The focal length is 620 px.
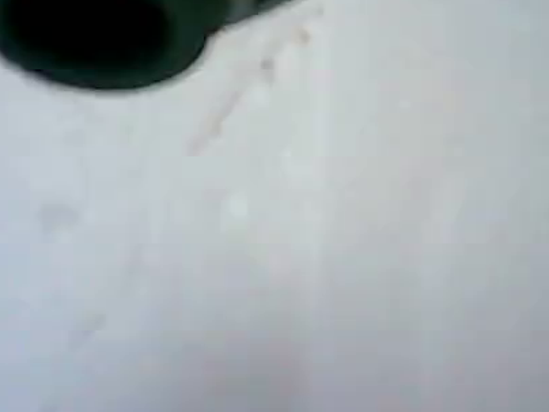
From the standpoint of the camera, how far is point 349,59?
0.20 m

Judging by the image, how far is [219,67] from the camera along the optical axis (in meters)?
0.20

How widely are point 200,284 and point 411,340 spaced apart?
0.255 feet

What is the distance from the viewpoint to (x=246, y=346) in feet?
0.73

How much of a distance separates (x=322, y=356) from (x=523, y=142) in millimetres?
103

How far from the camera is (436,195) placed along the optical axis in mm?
207

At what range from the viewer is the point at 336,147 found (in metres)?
0.20

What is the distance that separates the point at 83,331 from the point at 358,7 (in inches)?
5.72

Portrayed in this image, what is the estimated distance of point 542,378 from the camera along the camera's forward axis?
222mm

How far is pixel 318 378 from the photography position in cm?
22.6

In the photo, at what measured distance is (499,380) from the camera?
0.731ft

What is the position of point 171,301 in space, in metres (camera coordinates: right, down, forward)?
(-0.036, 0.033, 0.221)

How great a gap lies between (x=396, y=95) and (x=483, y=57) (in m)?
0.03

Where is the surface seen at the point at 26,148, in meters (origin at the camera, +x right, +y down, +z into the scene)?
(-0.081, -0.019, 0.209)

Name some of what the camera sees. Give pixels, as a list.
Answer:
- black sleeve [91, 16]
